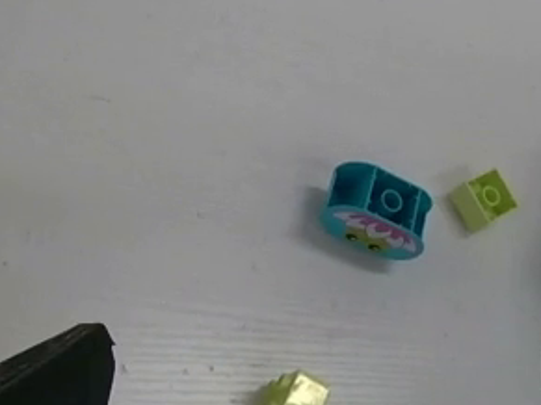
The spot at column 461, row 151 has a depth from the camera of 0.494 m.
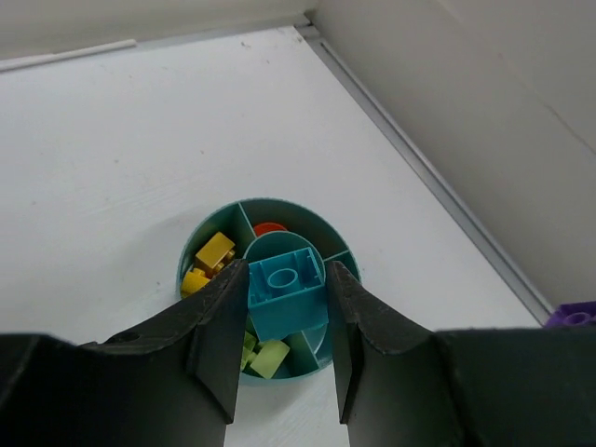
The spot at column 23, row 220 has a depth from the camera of 0.330 m.
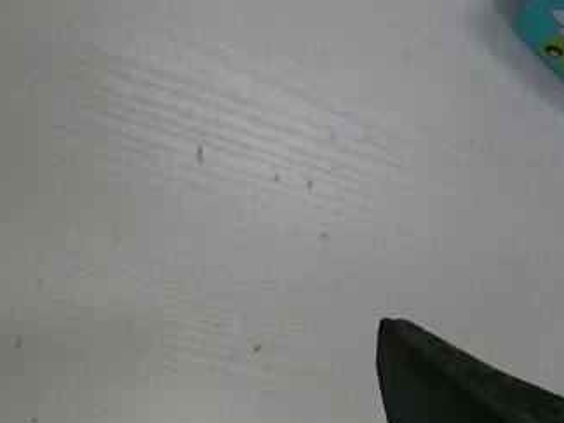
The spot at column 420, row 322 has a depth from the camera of 0.277 m.
